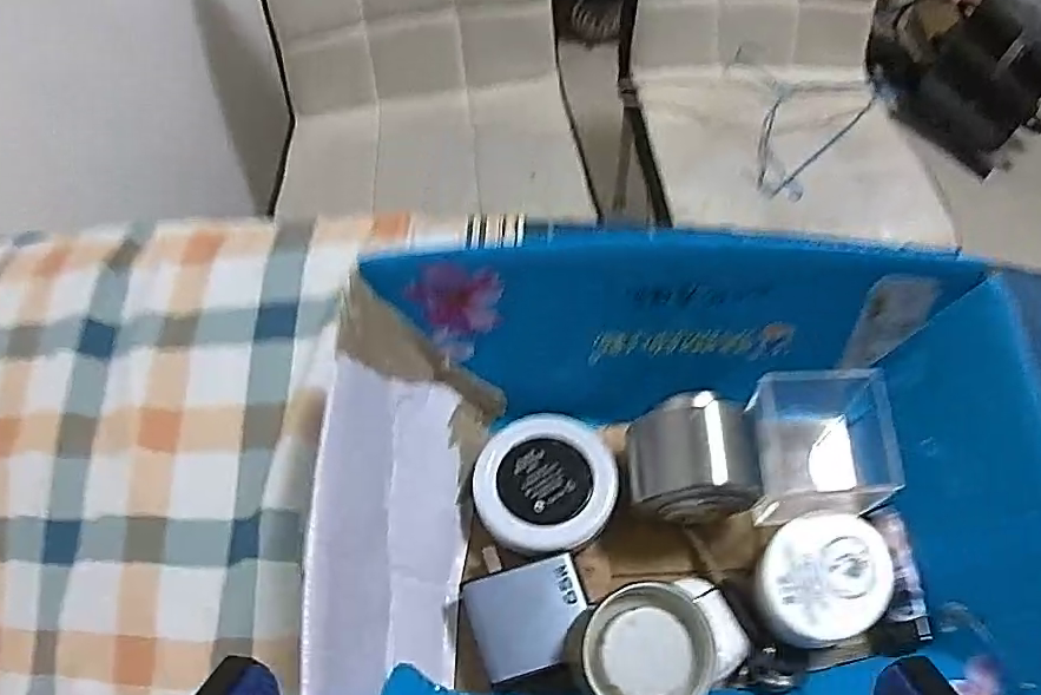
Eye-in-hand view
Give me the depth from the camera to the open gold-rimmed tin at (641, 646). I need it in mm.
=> 284 mm or so.
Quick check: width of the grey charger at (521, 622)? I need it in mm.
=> Around 53 mm across.
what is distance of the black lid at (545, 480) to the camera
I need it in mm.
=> About 335 mm from the camera.
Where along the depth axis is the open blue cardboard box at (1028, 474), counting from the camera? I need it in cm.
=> I'd say 27.4 cm.
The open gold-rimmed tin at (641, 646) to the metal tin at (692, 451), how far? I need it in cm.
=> It comes to 8.7 cm.
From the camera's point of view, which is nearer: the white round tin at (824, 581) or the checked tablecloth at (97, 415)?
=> The white round tin, by the look of it.
